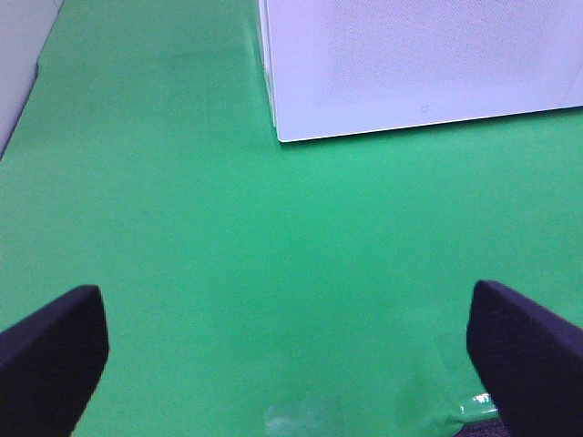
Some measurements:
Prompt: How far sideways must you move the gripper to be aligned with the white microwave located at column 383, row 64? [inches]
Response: 4 to the right

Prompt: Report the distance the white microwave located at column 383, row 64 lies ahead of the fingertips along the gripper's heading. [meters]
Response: 0.38

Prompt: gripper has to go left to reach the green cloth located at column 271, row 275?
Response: Yes

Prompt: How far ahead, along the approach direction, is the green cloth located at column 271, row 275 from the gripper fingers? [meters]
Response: 0.27

